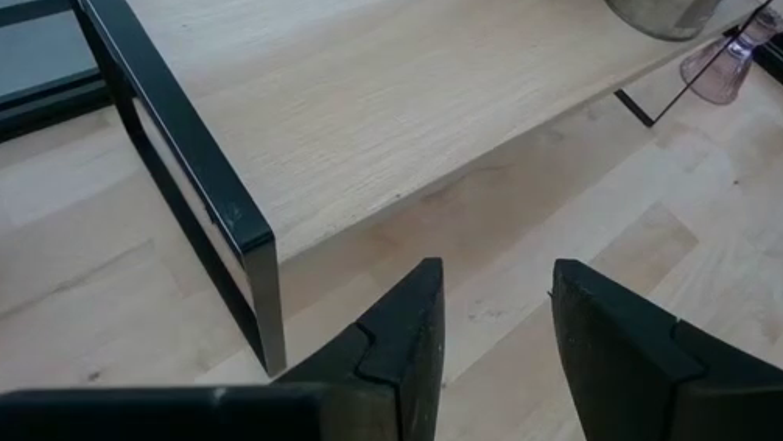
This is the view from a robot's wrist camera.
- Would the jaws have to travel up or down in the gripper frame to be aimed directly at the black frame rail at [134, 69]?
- For pointing at the black frame rail at [134, 69], the required vertical shift in the gripper's frame is up.
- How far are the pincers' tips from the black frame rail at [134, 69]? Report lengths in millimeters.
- Around 149 mm to the black frame rail at [134, 69].
